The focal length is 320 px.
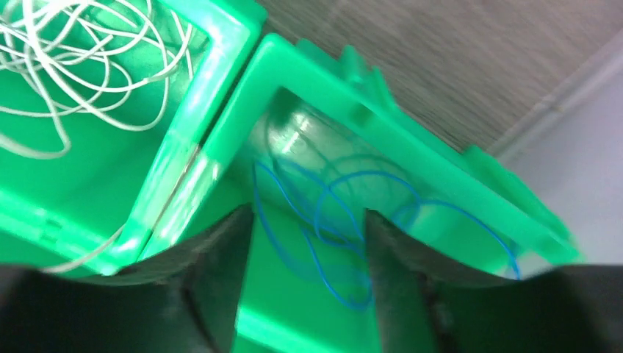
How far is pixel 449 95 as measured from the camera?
169 millimetres

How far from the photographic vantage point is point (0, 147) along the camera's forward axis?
5.26 inches

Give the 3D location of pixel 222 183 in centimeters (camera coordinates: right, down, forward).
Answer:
(-5.9, 0.4, 20.4)

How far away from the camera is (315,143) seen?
191 mm

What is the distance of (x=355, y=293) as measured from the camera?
0.676 feet

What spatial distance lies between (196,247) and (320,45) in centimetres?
11.5

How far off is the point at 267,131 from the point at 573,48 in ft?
0.531

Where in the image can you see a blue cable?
[317, 223]

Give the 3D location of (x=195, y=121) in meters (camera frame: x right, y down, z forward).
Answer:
(-0.037, -0.018, 0.100)

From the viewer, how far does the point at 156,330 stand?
0.199ft

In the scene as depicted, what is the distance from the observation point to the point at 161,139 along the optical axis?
19.1 cm

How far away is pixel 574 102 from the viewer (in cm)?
20.5

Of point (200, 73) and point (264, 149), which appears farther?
point (264, 149)

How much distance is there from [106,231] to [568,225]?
9.20 inches

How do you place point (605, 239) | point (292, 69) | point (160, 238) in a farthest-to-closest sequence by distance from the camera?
point (605, 239) → point (160, 238) → point (292, 69)

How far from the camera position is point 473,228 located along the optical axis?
189 millimetres

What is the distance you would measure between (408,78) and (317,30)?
0.053 metres

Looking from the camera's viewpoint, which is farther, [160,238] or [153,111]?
[153,111]
